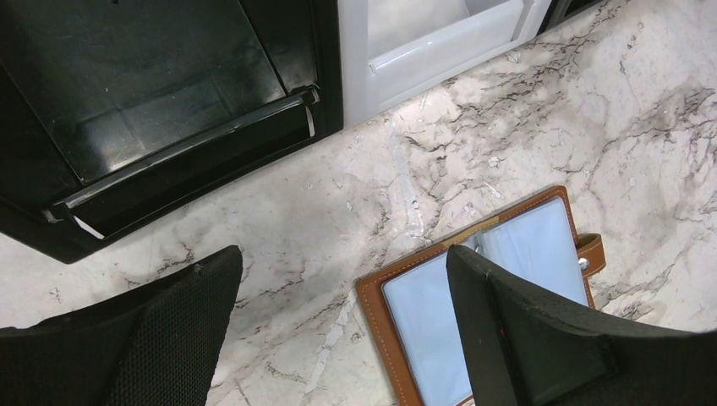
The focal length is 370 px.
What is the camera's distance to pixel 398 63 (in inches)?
6.08

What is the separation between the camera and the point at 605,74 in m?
0.26

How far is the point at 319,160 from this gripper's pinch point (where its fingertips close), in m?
0.06

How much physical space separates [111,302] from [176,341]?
19 mm

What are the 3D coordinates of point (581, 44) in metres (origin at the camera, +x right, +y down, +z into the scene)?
(0.150, -0.112, 0.248)

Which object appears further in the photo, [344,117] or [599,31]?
[599,31]

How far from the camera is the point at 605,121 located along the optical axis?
0.858 feet

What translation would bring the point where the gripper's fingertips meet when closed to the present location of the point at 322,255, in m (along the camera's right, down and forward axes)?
(-0.014, 0.007, 0.048)

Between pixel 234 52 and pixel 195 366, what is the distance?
0.14m

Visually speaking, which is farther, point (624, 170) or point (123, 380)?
point (624, 170)

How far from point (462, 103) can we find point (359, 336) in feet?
0.49

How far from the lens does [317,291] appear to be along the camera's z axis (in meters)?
0.20

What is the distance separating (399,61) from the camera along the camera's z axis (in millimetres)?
154

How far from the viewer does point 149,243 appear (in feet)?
0.55

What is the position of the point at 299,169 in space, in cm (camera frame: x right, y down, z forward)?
(-3.2, -2.0, 19.0)

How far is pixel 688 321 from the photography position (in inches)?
12.29

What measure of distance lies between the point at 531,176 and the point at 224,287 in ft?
0.66

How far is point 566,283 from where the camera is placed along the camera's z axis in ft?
0.79

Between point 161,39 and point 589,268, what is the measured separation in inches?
11.06

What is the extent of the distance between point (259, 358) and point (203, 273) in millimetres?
97

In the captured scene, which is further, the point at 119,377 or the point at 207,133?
the point at 207,133

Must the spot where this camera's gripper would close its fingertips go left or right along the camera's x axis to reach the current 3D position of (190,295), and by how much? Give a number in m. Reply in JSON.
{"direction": "left", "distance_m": 0.041}

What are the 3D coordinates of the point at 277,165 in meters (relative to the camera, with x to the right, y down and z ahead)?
(-0.043, -0.021, 0.186)

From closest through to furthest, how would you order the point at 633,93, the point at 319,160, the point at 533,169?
1. the point at 319,160
2. the point at 533,169
3. the point at 633,93

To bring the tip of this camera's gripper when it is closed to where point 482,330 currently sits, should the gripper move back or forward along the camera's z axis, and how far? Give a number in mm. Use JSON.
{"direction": "back", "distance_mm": 40}

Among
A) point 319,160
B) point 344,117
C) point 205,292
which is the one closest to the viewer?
point 205,292

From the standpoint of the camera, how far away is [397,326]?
0.20 meters
